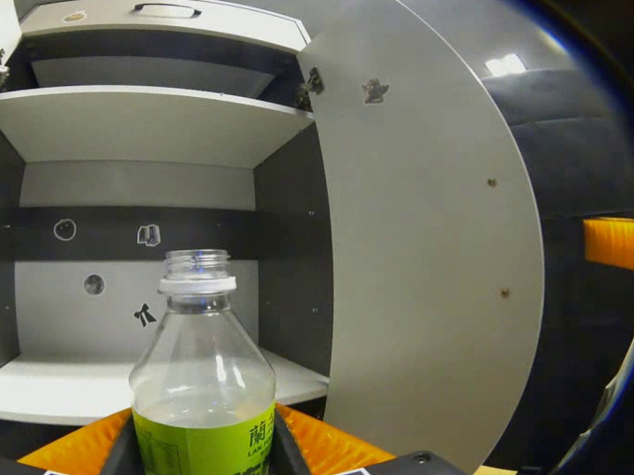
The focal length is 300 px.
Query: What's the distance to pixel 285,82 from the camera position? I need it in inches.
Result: 20.5 in
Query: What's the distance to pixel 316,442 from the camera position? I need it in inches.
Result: 3.6 in
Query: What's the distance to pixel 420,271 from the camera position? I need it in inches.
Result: 11.6 in
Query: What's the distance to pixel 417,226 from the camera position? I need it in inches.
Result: 11.9 in
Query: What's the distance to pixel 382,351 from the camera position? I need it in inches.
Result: 12.4 in
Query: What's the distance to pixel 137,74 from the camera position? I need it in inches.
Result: 16.9 in
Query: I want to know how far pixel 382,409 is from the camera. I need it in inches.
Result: 11.4 in
